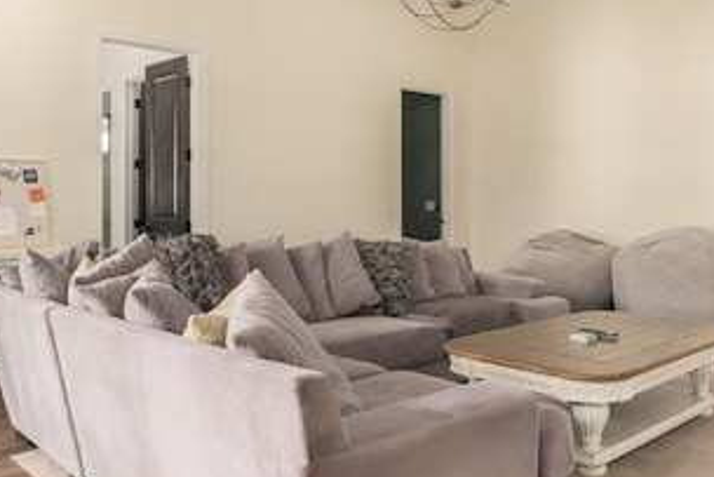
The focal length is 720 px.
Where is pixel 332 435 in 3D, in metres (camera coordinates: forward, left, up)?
(1.79, 0.05, -0.46)

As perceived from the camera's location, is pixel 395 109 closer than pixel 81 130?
No

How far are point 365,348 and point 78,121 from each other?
2.90 metres

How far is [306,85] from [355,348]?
3.32 metres

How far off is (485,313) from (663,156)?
285 centimetres

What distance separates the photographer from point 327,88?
267 inches

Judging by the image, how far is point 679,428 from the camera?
11.4 feet

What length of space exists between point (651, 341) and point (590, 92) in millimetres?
4078

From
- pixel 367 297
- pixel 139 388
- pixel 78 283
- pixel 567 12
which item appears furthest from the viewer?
pixel 567 12

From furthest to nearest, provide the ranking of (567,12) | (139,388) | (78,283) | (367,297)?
1. (567,12)
2. (367,297)
3. (78,283)
4. (139,388)

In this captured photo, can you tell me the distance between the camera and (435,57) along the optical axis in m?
7.71

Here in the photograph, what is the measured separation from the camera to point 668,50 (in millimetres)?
6176

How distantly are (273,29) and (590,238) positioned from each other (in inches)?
140

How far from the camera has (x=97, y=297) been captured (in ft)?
9.61

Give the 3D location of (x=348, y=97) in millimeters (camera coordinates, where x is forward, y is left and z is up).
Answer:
(6930, 51, 1367)

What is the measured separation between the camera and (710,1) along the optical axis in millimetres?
5812

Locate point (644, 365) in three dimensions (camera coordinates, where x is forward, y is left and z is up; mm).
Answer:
(2996, -1245, -547)

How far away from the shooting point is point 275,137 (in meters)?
6.45

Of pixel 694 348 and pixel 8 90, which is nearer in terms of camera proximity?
pixel 694 348

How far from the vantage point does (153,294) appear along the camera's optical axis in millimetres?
2644

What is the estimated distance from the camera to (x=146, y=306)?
262 centimetres

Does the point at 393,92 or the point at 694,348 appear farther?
the point at 393,92

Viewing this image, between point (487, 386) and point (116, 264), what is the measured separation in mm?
2053
